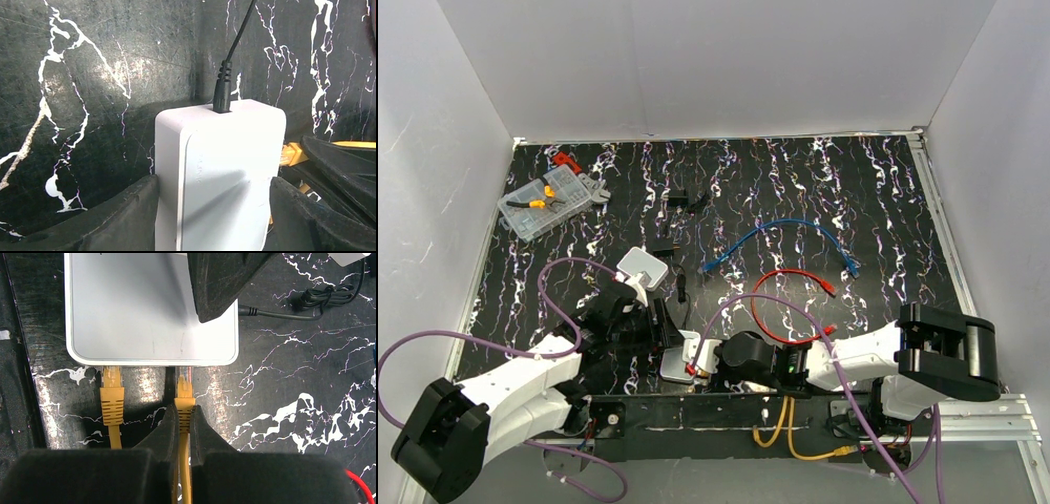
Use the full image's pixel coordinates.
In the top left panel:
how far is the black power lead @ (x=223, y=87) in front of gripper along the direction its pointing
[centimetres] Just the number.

2.7

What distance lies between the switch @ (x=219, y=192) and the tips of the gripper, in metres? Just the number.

0.006

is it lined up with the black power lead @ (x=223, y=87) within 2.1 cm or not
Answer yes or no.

no

